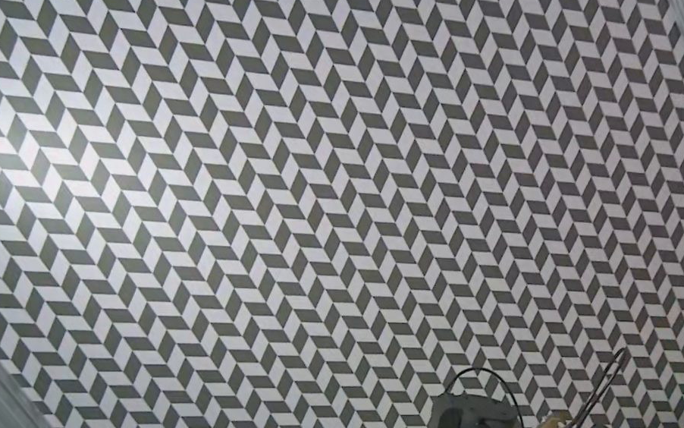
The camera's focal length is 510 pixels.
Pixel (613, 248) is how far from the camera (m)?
0.674
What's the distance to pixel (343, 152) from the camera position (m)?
0.684
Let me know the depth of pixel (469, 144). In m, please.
0.679
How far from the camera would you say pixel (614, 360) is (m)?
0.673
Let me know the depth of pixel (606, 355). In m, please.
0.677
